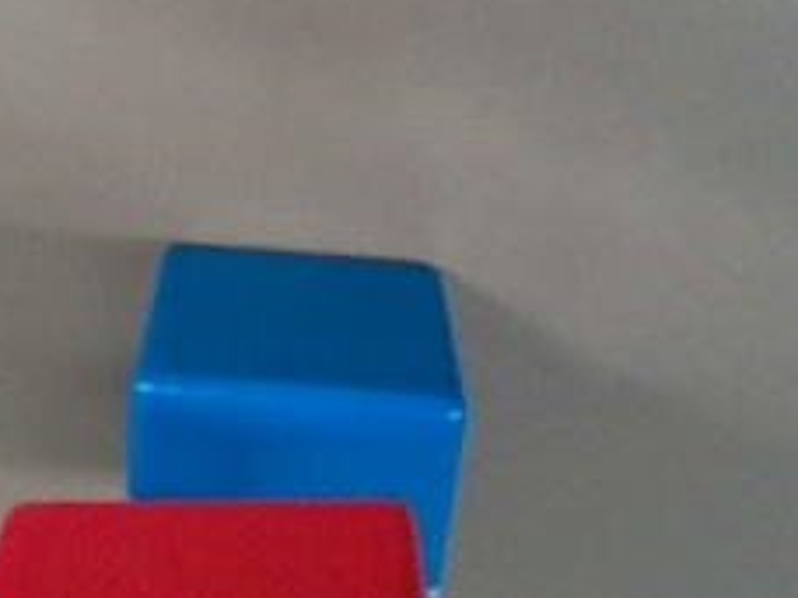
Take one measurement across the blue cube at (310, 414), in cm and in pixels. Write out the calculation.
Actual size ≈ 5.0 cm
Edge pixels: (129, 388), (462, 436)
Apparent size = √((462 − 129)² + (436 − 388)²) = 336 px
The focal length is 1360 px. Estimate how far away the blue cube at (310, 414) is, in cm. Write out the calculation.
Depth = focal length × actual size ÷ apparent size = 1360 × 5.0 ÷ 336 = 20.2 cm
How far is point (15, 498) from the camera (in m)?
0.263
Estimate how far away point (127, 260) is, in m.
0.242
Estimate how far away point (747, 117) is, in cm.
23.2
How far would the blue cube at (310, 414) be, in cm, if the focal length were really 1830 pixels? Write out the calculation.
Depth = focal length × actual size ÷ apparent size = 1830 × 5.0 ÷ 336 = 27.2 cm
